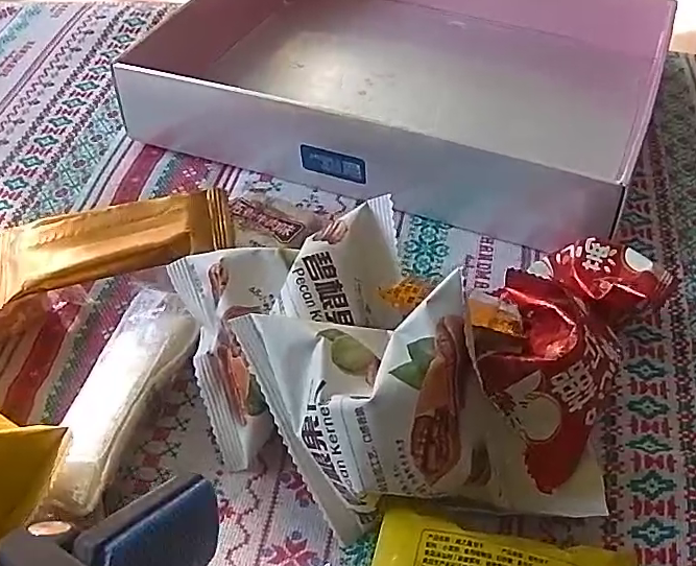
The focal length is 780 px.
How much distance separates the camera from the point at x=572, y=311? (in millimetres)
It's roughly 245 millimetres from the lens.

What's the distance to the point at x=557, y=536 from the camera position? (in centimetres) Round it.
Roughly 24 centimetres.

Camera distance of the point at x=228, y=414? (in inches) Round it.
The camera is 10 inches from the point at x=228, y=414.

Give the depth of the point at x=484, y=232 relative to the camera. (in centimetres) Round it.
33 centimetres.

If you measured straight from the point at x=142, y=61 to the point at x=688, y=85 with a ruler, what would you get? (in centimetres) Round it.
Close to 31 centimetres.

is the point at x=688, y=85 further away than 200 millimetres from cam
Yes.

